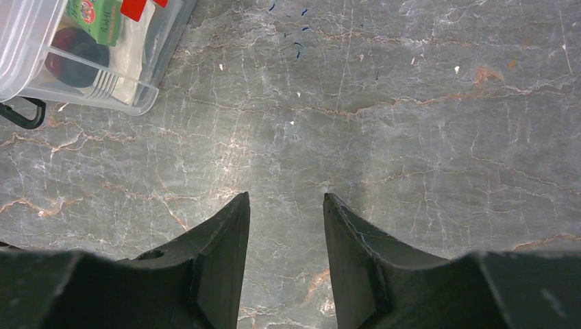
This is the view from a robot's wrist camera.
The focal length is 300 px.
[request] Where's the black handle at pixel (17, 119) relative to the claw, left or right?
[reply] Left.
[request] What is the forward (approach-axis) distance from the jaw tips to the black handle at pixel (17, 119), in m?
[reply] Approx. 0.07 m.
